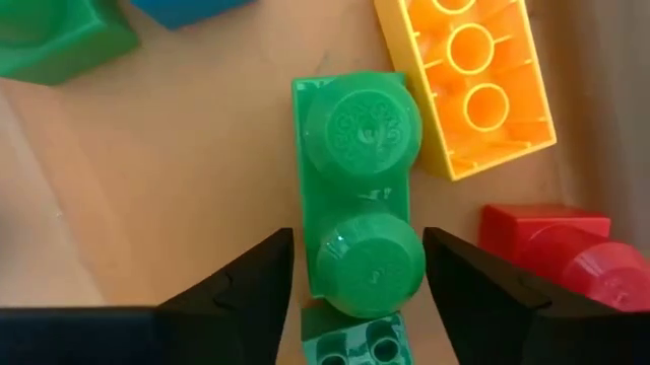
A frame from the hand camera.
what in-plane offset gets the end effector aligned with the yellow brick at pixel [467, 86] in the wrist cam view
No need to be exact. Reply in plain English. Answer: The offset is 0.03 metres right and 0.05 metres up.
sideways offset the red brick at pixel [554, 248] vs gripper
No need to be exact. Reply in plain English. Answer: It's 0.05 metres right.
